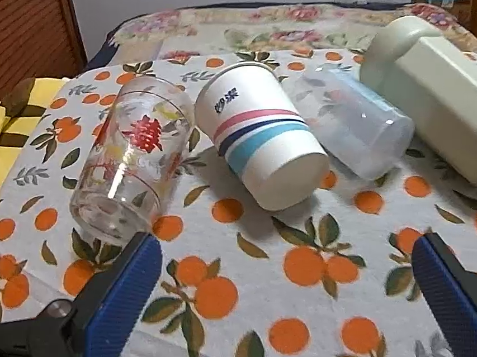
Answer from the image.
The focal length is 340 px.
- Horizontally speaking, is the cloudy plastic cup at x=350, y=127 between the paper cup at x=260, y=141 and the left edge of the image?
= no
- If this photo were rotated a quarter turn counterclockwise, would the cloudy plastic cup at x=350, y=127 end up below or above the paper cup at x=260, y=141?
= above
